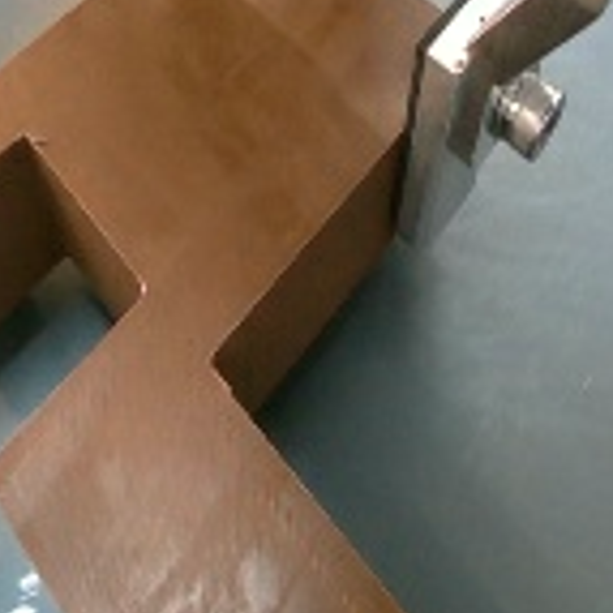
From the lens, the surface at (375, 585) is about 9 cm away.
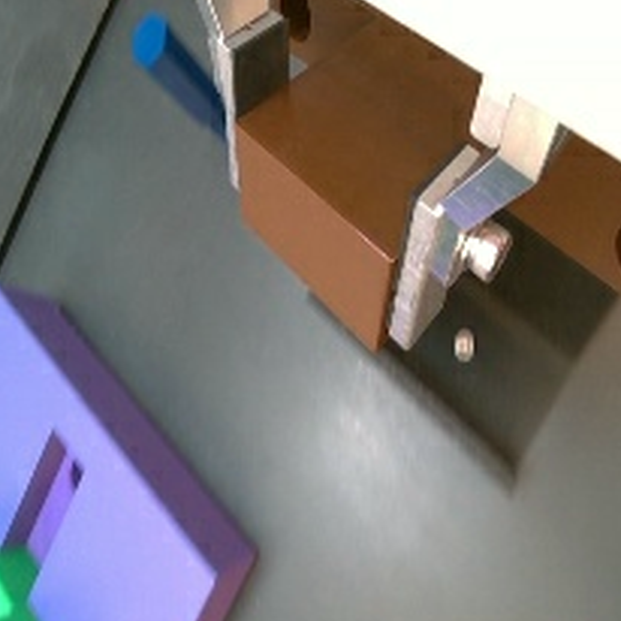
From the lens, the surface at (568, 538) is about 24 cm away.
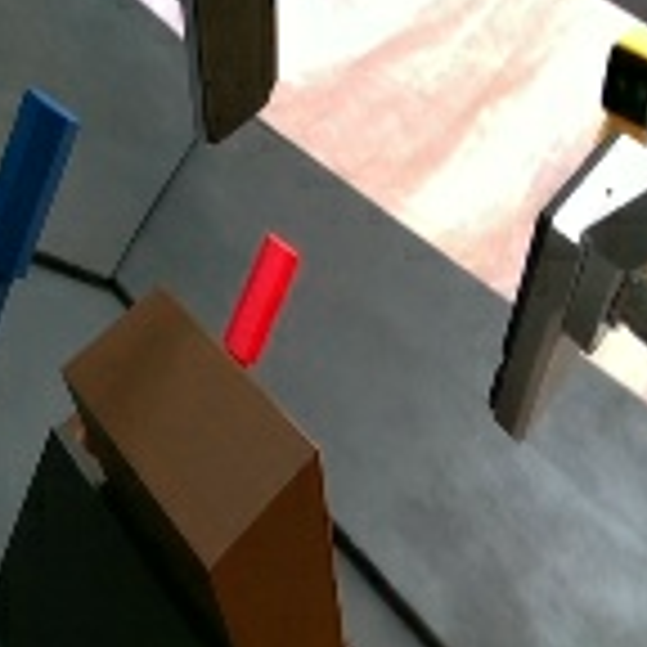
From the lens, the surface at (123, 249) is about 56 cm away.
